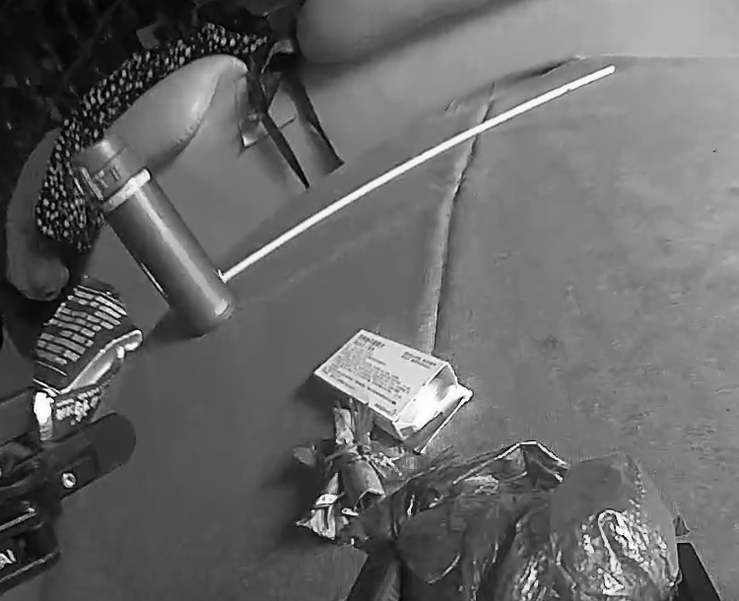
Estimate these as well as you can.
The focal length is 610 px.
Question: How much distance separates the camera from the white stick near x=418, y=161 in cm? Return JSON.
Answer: {"estimate_cm": 69.5}

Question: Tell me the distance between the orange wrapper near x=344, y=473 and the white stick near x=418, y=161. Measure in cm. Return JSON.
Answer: {"estimate_cm": 47.2}

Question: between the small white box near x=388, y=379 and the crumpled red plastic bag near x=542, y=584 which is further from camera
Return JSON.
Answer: {"estimate": "small white box"}

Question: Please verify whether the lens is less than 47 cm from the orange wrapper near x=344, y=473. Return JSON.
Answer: {"estimate": true}

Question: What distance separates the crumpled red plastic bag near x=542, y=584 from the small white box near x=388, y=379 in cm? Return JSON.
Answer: {"estimate_cm": 26.1}

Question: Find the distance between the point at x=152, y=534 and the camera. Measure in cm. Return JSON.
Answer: {"estimate_cm": 38.8}

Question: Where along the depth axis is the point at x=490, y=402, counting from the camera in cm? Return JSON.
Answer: {"estimate_cm": 31.5}

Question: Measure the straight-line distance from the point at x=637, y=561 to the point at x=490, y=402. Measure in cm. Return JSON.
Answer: {"estimate_cm": 23.0}

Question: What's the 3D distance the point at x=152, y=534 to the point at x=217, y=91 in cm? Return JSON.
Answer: {"estimate_cm": 79.4}

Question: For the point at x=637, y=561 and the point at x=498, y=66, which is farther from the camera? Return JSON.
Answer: {"estimate": "point at x=498, y=66"}

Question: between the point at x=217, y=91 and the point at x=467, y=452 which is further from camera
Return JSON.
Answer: {"estimate": "point at x=217, y=91"}

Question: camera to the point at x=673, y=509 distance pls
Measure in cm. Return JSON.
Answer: {"estimate_cm": 20.8}

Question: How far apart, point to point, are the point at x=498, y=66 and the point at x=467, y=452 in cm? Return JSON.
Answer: {"estimate_cm": 63.2}

